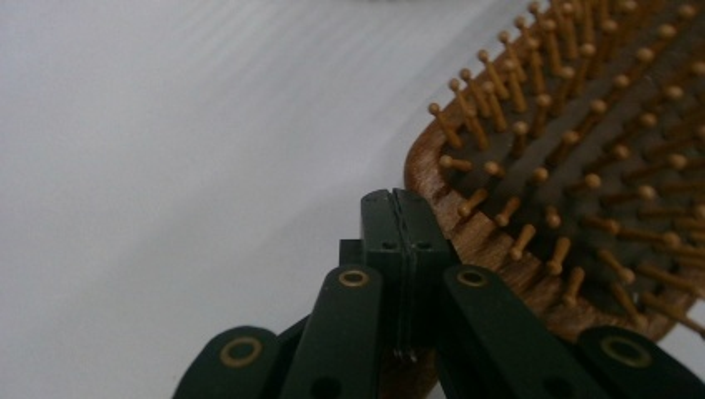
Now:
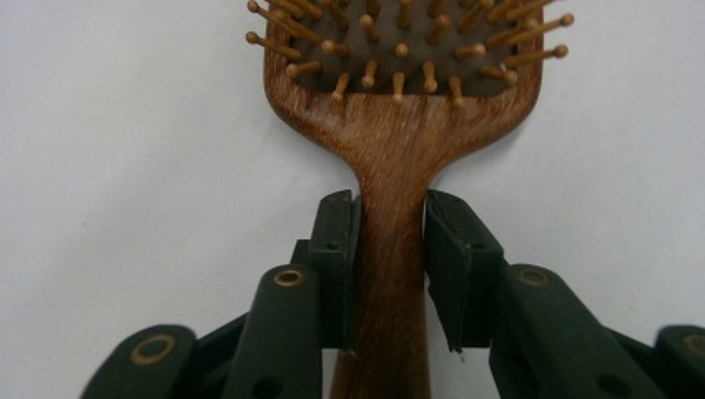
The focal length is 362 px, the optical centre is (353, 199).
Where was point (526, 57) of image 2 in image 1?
moved
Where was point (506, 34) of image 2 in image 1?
moved
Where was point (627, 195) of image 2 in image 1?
out of view
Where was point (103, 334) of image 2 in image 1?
out of view
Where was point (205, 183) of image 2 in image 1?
hidden
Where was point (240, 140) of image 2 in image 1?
hidden
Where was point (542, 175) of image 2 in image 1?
out of view
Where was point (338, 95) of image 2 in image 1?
moved
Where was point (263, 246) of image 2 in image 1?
out of view
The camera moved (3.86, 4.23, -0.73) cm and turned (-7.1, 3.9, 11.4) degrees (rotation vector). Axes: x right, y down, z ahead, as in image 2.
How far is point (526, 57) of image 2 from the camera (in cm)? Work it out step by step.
Same point in image 1: it moved, so can't triangulate
Estimated depth ≈ 8.7 cm
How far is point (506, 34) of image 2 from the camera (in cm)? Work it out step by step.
Same point in image 1: it moved, so can't triangulate
Estimated depth ≈ 8.6 cm
